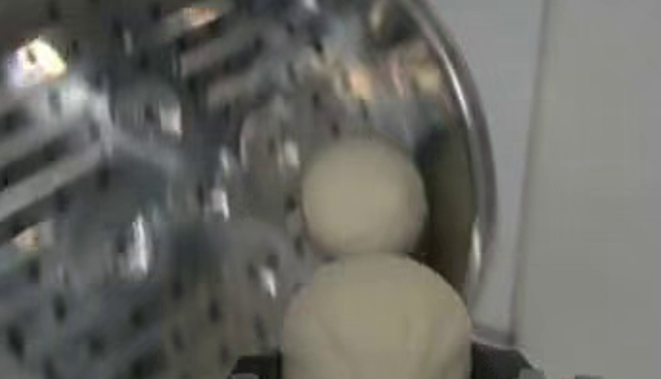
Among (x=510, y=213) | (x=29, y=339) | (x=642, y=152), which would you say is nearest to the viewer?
(x=29, y=339)

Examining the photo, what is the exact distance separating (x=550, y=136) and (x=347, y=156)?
14.08 inches

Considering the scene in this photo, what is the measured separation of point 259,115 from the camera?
374 mm

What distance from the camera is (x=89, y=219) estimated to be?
332 mm

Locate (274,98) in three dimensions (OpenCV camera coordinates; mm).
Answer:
(-33, -54, 379)

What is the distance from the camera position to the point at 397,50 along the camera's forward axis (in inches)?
14.67

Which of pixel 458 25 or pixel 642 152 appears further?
pixel 458 25

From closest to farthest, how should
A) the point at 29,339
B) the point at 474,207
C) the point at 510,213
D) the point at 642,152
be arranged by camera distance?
the point at 29,339 → the point at 474,207 → the point at 642,152 → the point at 510,213

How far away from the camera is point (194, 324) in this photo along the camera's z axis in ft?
1.12

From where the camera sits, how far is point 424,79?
0.37m

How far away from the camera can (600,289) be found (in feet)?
1.74

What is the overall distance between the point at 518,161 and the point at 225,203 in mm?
367

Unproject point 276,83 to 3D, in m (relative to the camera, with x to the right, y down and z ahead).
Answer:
(-0.032, -0.063, 0.382)

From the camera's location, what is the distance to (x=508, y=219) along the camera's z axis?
1.996 feet

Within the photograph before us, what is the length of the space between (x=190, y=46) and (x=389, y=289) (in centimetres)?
21.2

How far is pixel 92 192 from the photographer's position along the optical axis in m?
0.34

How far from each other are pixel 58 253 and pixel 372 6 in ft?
0.71

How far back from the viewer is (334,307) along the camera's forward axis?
0.738 ft

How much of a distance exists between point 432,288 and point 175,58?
21.6 cm

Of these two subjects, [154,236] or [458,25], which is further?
[458,25]

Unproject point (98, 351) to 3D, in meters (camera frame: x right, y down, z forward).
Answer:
(-0.118, 0.083, 0.321)

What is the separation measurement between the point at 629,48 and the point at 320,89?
347 mm

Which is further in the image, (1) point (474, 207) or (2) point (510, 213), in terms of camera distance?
(2) point (510, 213)
